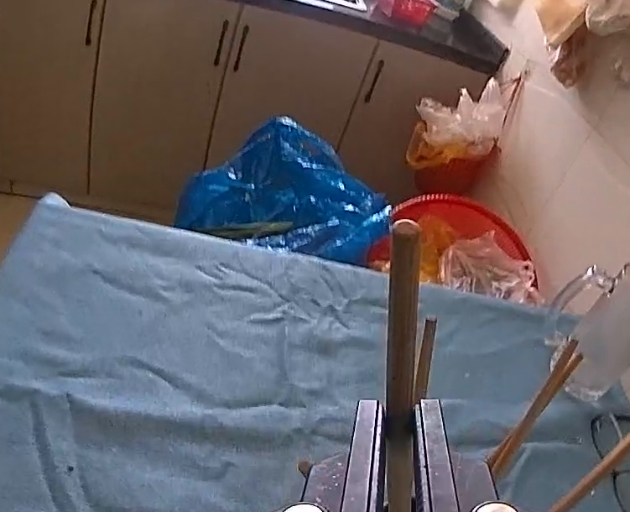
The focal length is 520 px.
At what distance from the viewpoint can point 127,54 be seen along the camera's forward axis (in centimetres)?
124.4

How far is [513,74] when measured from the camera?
1202mm

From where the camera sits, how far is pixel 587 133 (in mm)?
877

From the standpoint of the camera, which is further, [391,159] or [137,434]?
[391,159]

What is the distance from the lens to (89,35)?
1202mm

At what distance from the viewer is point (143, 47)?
123.7cm

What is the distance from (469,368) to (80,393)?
36.7 centimetres

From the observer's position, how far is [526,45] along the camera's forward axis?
1.157 m

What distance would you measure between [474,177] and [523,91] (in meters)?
0.259

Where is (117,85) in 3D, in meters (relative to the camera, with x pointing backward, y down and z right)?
(-1.300, -0.467, -0.558)

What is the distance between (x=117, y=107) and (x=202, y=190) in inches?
29.71

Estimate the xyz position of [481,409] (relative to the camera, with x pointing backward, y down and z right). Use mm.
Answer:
(-461, 147, 157)

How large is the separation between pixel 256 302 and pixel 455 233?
0.594 meters

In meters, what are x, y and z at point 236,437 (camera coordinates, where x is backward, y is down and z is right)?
(-0.376, 0.137, -0.063)

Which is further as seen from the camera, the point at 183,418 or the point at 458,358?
the point at 458,358

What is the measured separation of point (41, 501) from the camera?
288 millimetres

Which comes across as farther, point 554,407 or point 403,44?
point 403,44

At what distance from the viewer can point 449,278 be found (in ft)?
2.965

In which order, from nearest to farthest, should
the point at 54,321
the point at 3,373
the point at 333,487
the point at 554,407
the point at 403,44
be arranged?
the point at 333,487, the point at 3,373, the point at 54,321, the point at 554,407, the point at 403,44

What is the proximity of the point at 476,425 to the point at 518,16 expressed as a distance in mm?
1193

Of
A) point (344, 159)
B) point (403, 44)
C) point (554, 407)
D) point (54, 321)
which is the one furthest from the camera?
point (344, 159)

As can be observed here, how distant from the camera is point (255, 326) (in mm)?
467

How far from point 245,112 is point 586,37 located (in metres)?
0.888
